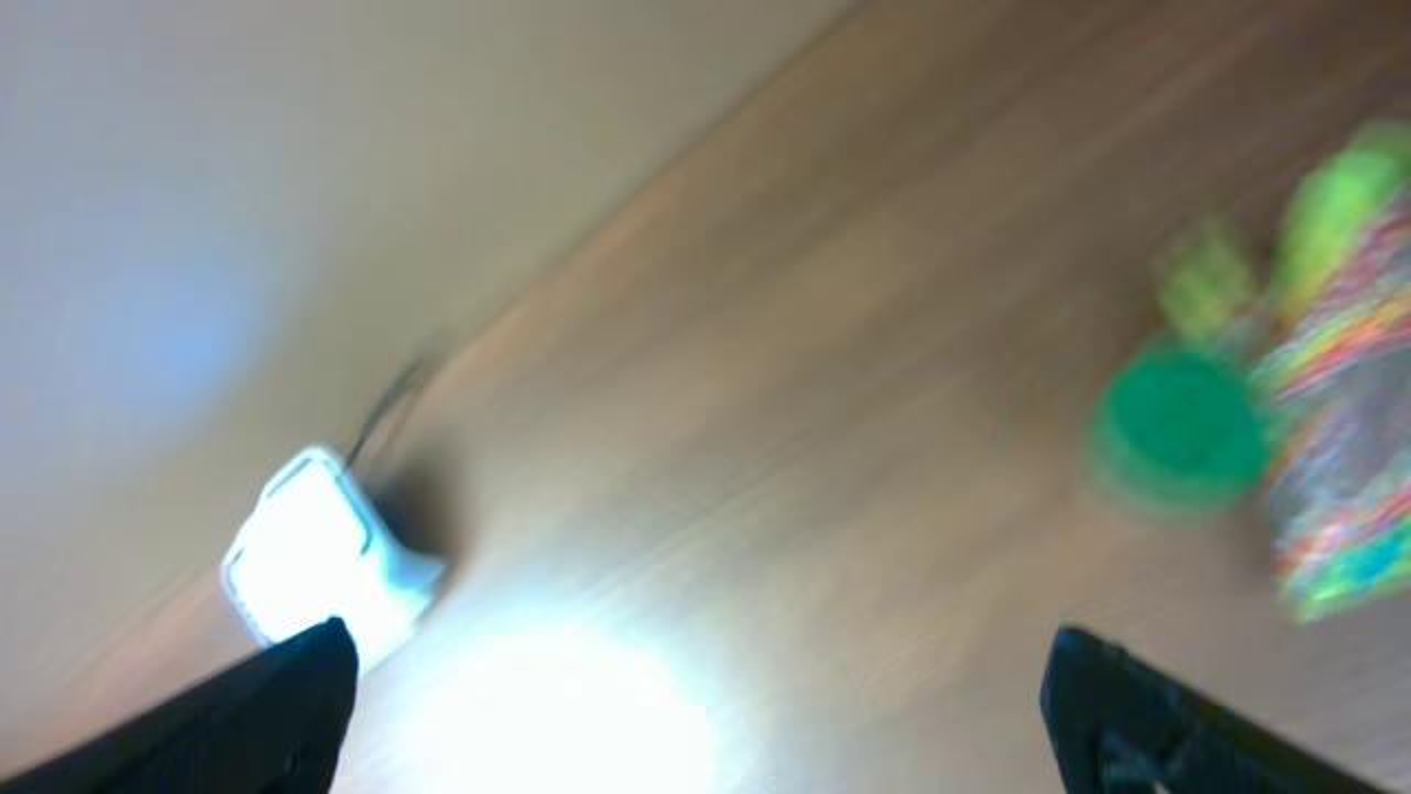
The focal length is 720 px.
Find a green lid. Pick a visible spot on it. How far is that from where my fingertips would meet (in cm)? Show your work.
Where the fingertips would meet: at (697, 657), depth ~ 9.5 cm
Green lid: at (1178, 431), depth ~ 34.1 cm
Forward = object depth - fingertip depth = 34.1 - 9.5 = 24.6 cm
Right of the fingertips ~ 23.1 cm
Down from the fingertips ~ -1.7 cm
Distance = sqrt(forward**2 + right**2 + down**2) = sqrt(24.6**2 + 23.1**2 + (-1.7)**2) = 33.8 cm
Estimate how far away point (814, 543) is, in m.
0.42
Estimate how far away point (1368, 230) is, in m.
0.34
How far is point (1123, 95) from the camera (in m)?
0.40
